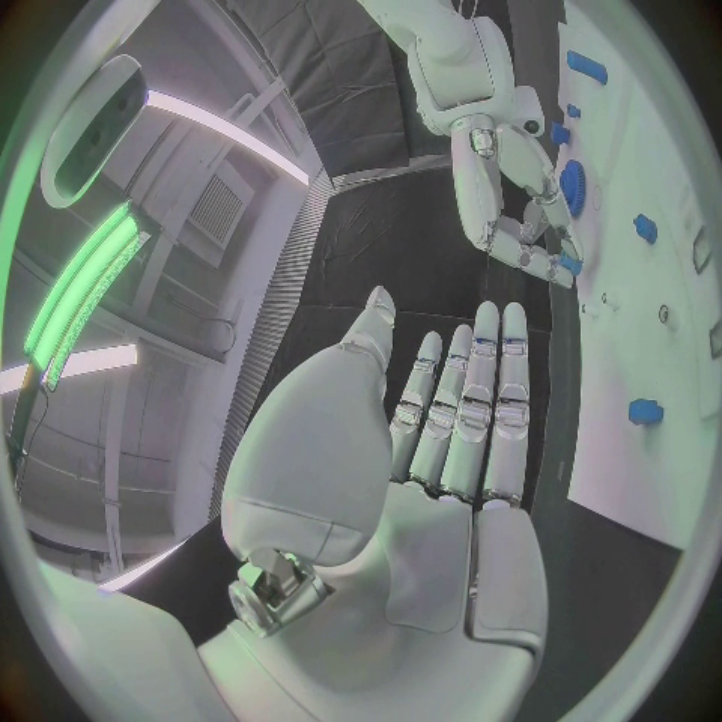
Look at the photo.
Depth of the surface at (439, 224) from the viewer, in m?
approximately 0.863 m
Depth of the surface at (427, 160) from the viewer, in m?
approximately 1.003 m
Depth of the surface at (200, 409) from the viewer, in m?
approximately 1.471 m
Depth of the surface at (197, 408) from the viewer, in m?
approximately 1.473 m
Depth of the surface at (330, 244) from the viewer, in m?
approximately 1.232 m
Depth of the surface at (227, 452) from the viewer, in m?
approximately 1.270 m
